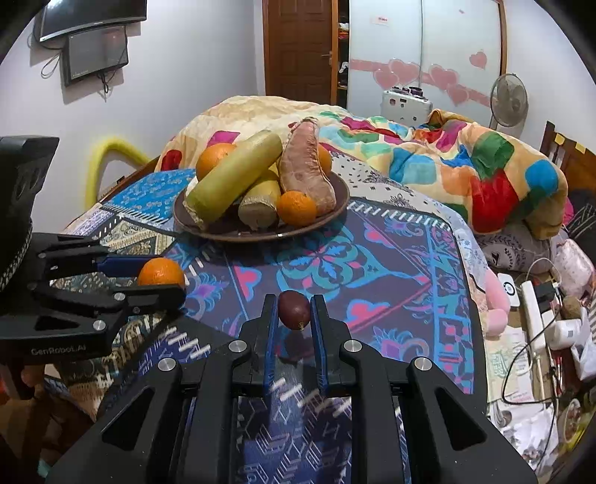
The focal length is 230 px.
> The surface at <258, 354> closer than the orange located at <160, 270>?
Yes
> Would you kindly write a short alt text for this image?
Robot gripper holding a small dark red oval object over a patterned tablecloth.
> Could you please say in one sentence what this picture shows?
A robot gripper holds a small reddish-brown oval object above a patterned blue cloth, with a plate of fruit-like items behind it and a bedroom in the background.
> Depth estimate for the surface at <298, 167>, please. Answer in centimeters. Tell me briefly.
Roughly 20.7 centimetres from the viewpoint.
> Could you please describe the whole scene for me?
Black robot gripper jaws hold a small reddish-brown object over a table covered with a blue patterned cloth, while another black robotic arm reaches in from the left near an orange fruit. A brown plate with orange fruits and several long, plump items sits further back on the table. Behind it are a colourful blanket, a white wardrobe with pink hearts, a fan and a wooden door.
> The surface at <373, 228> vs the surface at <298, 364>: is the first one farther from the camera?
Yes
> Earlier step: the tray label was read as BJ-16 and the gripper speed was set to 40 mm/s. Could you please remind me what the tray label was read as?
BJ-16
